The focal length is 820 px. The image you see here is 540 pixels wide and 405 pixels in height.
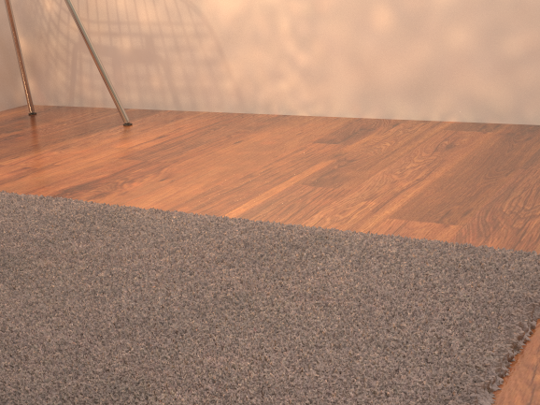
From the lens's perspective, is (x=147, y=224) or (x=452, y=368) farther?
(x=147, y=224)

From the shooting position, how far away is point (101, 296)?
106cm

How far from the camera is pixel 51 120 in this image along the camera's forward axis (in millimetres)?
2453

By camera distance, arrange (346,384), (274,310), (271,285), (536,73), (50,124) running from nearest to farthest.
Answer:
(346,384) < (274,310) < (271,285) < (536,73) < (50,124)

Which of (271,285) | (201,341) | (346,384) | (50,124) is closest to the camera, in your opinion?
(346,384)

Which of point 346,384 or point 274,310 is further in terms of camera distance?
point 274,310

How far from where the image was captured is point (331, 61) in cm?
219

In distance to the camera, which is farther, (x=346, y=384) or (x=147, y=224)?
(x=147, y=224)

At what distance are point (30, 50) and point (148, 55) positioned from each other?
475 millimetres

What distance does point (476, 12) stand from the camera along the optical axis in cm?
198

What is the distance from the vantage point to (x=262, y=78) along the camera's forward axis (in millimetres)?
2305

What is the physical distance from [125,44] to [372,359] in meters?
1.84

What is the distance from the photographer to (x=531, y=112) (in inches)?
78.0

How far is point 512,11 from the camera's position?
76.4 inches

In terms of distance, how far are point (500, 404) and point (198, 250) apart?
542 mm

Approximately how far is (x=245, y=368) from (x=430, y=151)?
1051 mm

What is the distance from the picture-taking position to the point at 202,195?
1.56 meters

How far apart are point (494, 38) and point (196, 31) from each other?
837 mm

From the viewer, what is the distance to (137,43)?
2476 millimetres

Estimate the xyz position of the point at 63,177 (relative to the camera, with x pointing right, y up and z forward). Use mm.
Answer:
(-446, 54, 1772)

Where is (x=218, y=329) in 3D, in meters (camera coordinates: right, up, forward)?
(-0.06, -0.15, 0.94)

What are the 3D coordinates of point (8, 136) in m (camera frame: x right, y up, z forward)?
(-0.72, 0.18, 2.26)

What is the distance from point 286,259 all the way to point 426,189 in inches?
18.2
